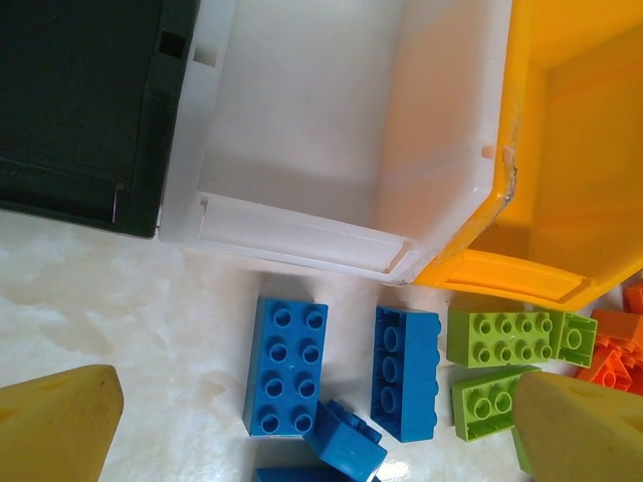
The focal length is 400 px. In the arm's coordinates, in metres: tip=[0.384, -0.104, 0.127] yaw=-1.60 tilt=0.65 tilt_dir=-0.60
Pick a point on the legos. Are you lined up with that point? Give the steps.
Legos: pixel (286, 366)
Going straight down, the gripper lands at: (231, 329)
Gap right in the image ≈ 0.022 m
Gap up in the image ≈ -0.015 m
Image right, in the arm's axes = (cos(yaw), sin(yaw)) = (cos(-1.60), sin(-1.60)) = (-0.029, -1.000)
Image up, in the arm's axes = (-sin(yaw), cos(yaw)) = (1.000, -0.029)
Move = gap right * image right + gap up * image up = 0.022 * (-0.029, -1.000) + (-0.015) * (1.000, -0.029) = (-0.016, -0.022) m
Goal = tip + move = (0.384, -0.104) + (-0.016, -0.022) = (0.368, -0.126) m
Distance to move = sqrt((-0.016)^2 + (-0.022)^2) = 0.027 m
Lined up (within 0.02 m)? 0.027 >= 0.02, so no
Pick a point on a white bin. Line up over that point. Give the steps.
White bin: pixel (331, 122)
Going straight down, the gripper lands at: (231, 329)
Gap right in the image ≈ 0.050 m
Gap up in the image ≈ 0.113 m
Image right, in the arm's axes = (cos(yaw), sin(yaw)) = (cos(-1.60), sin(-1.60)) = (-0.029, -1.000)
Image up, in the arm's axes = (-sin(yaw), cos(yaw)) = (1.000, -0.029)
Move = gap right * image right + gap up * image up = 0.050 * (-0.029, -1.000) + 0.113 * (1.000, -0.029) = (0.112, -0.053) m
Goal = tip + move = (0.384, -0.104) + (0.112, -0.053) = (0.496, -0.157) m
Distance to move = sqrt(0.112^2 + (-0.053)^2) = 0.124 m
Lined up already (within 0.02 m)? 0.124 >= 0.02, so no
